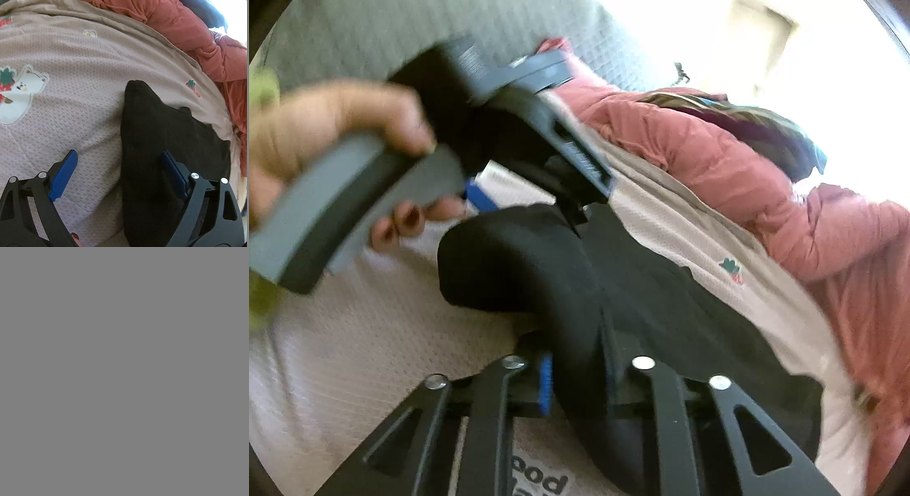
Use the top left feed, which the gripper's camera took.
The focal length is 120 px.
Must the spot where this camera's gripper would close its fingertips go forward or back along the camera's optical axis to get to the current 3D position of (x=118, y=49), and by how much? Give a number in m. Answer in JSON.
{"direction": "forward", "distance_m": 0.069}

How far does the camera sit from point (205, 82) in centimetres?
35.2

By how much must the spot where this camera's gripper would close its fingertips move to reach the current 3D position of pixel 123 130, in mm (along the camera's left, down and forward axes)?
(-6, -25, 5)

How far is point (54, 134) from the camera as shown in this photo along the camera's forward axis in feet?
0.34

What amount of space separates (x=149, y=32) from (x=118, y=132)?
30.4 centimetres

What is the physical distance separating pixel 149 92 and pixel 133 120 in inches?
1.77

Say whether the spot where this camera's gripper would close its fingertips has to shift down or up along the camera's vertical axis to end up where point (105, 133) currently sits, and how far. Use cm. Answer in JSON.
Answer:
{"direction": "up", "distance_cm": 2.1}

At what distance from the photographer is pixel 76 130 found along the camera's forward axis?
115 mm

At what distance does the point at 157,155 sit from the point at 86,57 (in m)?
0.16

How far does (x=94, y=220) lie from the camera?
0.09 meters

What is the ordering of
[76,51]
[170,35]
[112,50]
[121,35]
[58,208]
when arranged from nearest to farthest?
[58,208] → [76,51] → [112,50] → [121,35] → [170,35]

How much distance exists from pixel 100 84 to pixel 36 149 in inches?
4.40

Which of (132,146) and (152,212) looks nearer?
(152,212)

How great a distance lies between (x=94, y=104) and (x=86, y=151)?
0.186ft

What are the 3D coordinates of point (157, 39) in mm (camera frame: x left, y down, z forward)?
(-106, -249, 271)

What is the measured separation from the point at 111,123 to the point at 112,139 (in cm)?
2.0

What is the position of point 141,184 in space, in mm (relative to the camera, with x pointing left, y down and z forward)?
(-18, 58, 101)

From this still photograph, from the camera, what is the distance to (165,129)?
0.14 metres

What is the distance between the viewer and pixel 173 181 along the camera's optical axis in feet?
0.27

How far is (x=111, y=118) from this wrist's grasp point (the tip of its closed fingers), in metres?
0.04

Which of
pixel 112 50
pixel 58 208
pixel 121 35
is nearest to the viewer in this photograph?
pixel 58 208

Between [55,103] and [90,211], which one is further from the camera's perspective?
[55,103]

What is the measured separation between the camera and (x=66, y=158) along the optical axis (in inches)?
3.44

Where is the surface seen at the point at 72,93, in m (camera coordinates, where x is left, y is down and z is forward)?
(0.059, -0.035, 0.127)

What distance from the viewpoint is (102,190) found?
0.10m

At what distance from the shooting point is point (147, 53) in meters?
0.24

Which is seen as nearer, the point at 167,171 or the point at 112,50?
the point at 167,171
